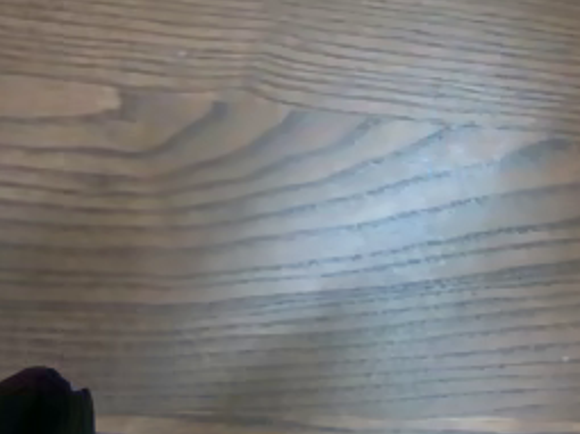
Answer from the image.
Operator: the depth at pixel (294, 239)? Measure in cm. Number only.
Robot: 30
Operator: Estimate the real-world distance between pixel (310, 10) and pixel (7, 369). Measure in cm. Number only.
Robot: 18
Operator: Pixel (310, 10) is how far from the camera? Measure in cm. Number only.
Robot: 31
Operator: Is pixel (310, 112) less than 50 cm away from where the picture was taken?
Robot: Yes
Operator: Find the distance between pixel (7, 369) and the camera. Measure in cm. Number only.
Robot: 29
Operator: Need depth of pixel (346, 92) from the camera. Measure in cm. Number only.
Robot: 31
